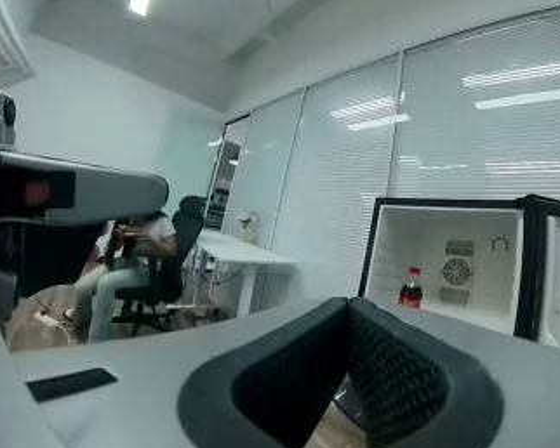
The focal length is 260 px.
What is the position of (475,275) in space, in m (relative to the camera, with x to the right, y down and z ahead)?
(0.554, 0.177, 0.639)

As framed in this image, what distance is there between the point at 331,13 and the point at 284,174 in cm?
178.1

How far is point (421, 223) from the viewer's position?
0.756 m

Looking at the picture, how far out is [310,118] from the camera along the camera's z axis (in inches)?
84.73

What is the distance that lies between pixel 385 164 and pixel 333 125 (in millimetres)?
639

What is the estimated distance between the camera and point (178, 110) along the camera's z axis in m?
3.592

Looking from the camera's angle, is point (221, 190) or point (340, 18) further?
point (221, 190)

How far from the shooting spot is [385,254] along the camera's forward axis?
2.395 feet

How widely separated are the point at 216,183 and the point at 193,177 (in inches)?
13.28

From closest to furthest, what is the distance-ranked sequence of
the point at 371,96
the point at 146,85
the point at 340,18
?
the point at 371,96 → the point at 340,18 → the point at 146,85

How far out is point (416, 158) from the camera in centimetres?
128.2

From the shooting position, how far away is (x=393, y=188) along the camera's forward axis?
1.397m

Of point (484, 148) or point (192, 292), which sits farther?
point (192, 292)

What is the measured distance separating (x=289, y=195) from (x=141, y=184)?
208.1cm

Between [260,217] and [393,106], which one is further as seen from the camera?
[260,217]

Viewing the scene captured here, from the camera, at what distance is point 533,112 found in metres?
0.754

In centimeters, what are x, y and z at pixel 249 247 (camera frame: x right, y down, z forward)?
(-25.9, 19.9, 231.1)

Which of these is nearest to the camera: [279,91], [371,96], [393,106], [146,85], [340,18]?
[393,106]

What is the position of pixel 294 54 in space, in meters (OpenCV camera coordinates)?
(0.086, -1.867, 2.558)

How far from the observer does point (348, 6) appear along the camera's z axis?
1922mm

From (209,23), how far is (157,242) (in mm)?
2895

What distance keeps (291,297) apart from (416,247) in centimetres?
138.9

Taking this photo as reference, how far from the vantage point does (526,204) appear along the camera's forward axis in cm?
39.3
